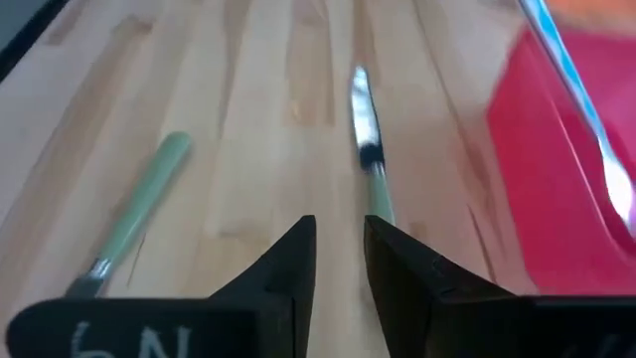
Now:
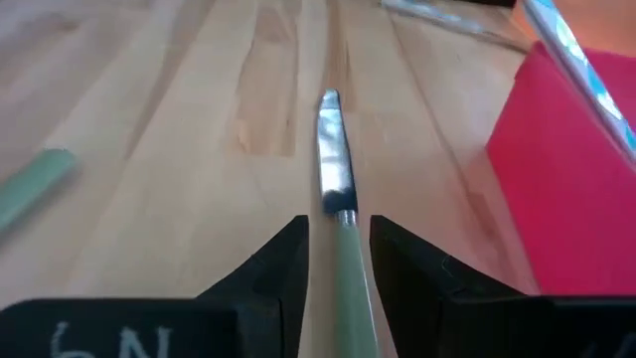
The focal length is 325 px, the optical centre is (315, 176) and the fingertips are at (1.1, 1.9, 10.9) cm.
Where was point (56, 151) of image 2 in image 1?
[177, 133]
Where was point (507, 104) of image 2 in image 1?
[501, 83]
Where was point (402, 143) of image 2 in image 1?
[418, 109]
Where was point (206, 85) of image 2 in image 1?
[262, 72]
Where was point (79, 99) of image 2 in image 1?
[173, 92]
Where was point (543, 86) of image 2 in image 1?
[527, 69]
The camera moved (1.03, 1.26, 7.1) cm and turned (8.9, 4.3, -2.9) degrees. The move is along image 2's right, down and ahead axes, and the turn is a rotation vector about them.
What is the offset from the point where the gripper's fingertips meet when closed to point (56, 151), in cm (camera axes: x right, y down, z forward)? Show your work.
In image 1: (177, 133)
Lens distortion: small
Corrected for the turn = (177, 133) rotated by (-8.9, -4.3, 2.9) degrees = (150, 175)
Disparity in x = 150 - 56 = 94 px
Pixels from centre = 150 - 315 = -165 px
Depth = (focal length * move right - pixels from centre * move ahead) / disparity = (325 * 1.03 - (-165) * 7.1) / 94 = (334.75 - (-1171.5)) / 94 = 1506.25 / 94 = 16.0 cm
Right of the camera ≈ -13.0 cm
Down from the camera ≈ -1.2 cm
From the fingertips = (right, down, depth) - fingertips = (-13.0, -1.2, 16.0) - (1.1, 1.9, 10.9) = (-14.1, -3.1, 5.1) cm
Between the fingers? no
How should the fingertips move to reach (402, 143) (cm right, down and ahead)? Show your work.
In image 1: (418, 109)
Lens distortion: small
Corrected for the turn = (418, 109) rotated by (-8.9, -4.3, 2.9) degrees = (392, 166)
Disparity in y = 166 - 143 = 23 px
Pixels from centre = 166 - 176 = -10 px
Depth = (focal length * move down - pixels from centre * move ahead) / disparity = (325 * 1.26 - (-10) * 7.1) / 23 = (409.5 - (-71)) / 23 = 480.5 / 23 = 20.9 cm
Right of the camera = (x - centre x) * depth / focal length = (402 - 315) * 20.9 / 325 = 5.6 cm
Down from the camera = (y - centre y) * depth / focal length = (143 - 176) * 20.9 / 325 = -2.1 cm
From the fingertips = (right, down, depth) - fingertips = (5.6, -2.1, 20.9) - (1.1, 1.9, 10.9) = (4.5, -4.0, 10.0) cm
Between the fingers? no
